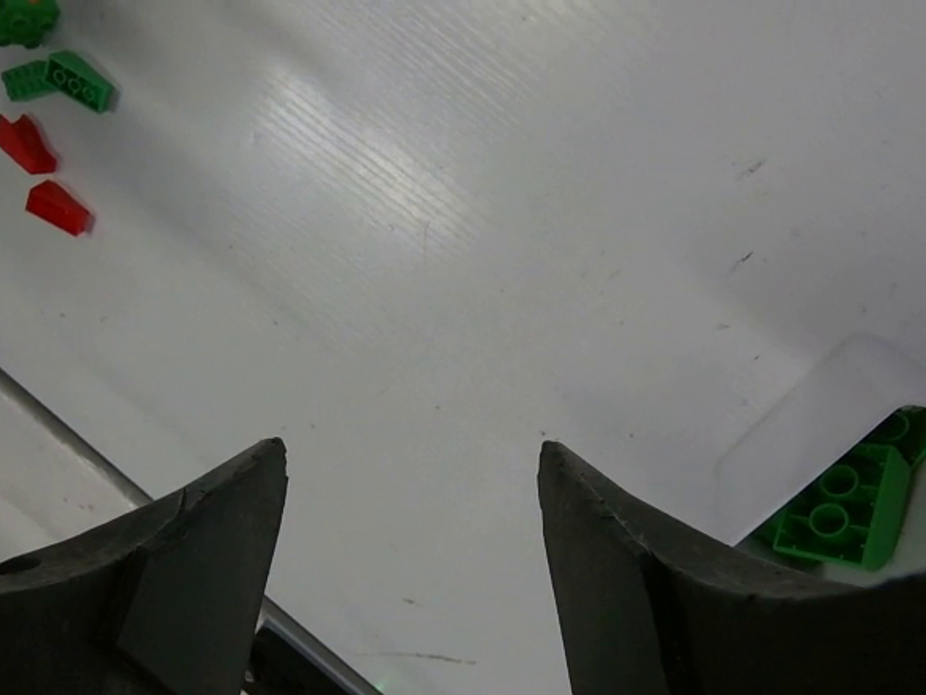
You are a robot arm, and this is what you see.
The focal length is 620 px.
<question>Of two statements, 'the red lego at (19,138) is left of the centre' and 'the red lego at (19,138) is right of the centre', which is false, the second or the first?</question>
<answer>the second</answer>
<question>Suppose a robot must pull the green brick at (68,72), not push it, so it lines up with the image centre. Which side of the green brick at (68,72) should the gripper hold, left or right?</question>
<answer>right</answer>
